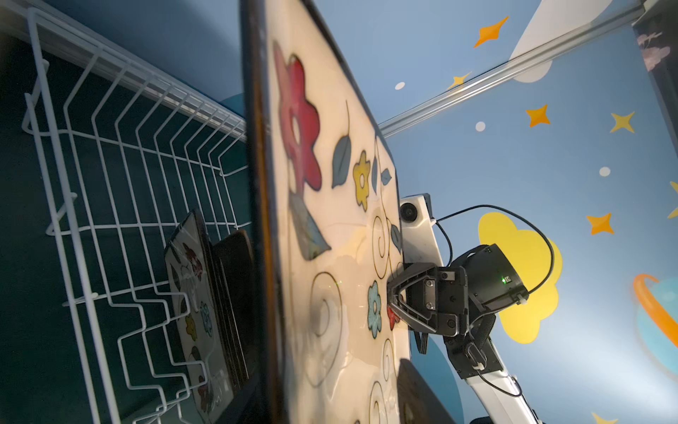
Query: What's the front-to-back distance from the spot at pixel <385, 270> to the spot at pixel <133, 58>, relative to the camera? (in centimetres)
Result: around 8.4 cm
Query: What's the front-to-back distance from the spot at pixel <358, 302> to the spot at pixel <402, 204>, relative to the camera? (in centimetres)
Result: around 13.5 cm
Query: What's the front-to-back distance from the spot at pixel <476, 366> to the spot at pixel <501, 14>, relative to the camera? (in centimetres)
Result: around 16.4 cm
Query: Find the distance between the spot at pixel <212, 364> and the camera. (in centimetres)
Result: around 25.4 cm
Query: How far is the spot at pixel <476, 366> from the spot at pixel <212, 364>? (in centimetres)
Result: around 32.4 cm
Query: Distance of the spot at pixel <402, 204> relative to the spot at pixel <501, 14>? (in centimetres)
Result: around 50.5 cm
